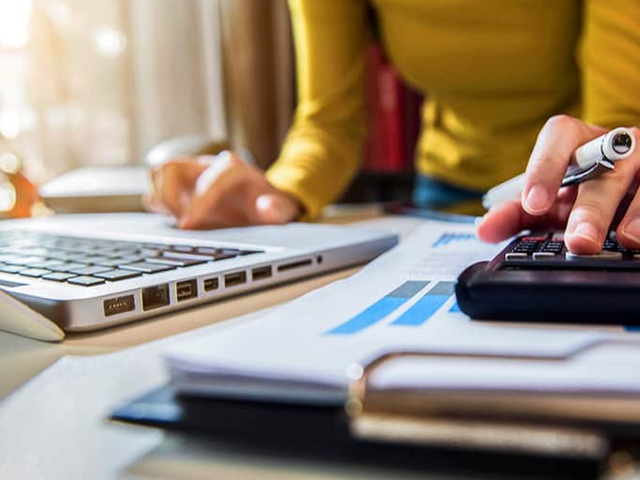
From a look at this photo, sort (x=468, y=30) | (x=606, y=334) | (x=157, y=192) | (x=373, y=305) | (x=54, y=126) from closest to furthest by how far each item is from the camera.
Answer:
(x=606, y=334), (x=373, y=305), (x=157, y=192), (x=468, y=30), (x=54, y=126)

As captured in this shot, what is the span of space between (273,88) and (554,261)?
143 centimetres

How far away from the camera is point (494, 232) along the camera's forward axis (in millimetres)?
461

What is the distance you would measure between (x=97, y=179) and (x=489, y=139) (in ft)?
1.99

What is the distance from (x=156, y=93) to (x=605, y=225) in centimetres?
136

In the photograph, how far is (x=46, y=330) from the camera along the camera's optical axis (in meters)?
0.34

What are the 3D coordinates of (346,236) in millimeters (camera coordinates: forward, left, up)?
(525, -21, 3)

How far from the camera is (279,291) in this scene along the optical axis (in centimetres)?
43

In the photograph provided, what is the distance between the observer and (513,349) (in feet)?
0.70

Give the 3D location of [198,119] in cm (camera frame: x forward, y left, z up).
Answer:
(162, 30, 30)

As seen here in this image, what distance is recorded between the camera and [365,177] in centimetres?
167

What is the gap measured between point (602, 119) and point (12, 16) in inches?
47.6

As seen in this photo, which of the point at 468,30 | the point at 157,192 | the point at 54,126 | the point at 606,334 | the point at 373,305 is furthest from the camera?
the point at 54,126

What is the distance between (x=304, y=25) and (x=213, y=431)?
833 mm

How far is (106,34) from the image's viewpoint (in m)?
1.49

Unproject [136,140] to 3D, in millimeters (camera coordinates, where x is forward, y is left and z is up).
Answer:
(1538, 425, 229)

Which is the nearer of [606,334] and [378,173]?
[606,334]

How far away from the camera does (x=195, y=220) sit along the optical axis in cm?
61

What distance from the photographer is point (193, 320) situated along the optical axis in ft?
1.21

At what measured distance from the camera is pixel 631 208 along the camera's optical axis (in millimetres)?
368

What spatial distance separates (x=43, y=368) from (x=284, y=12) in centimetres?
145

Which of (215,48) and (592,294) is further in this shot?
(215,48)

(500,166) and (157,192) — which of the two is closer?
(157,192)
